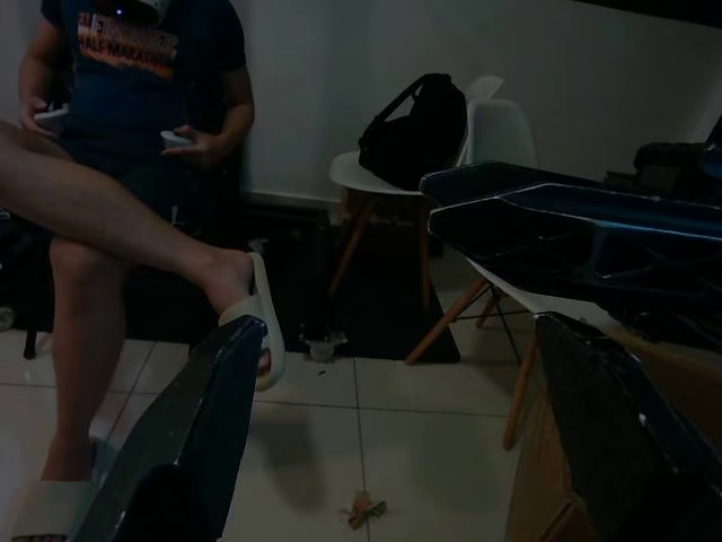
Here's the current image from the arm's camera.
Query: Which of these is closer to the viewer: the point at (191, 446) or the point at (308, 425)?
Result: point at (191, 446)
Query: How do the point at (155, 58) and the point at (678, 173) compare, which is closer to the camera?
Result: point at (678, 173)
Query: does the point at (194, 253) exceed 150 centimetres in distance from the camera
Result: no
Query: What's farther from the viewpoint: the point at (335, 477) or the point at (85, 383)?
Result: point at (335, 477)
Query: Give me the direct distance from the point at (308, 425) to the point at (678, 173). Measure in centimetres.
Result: 104.0
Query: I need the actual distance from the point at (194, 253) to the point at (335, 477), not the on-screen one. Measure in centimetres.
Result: 55.6
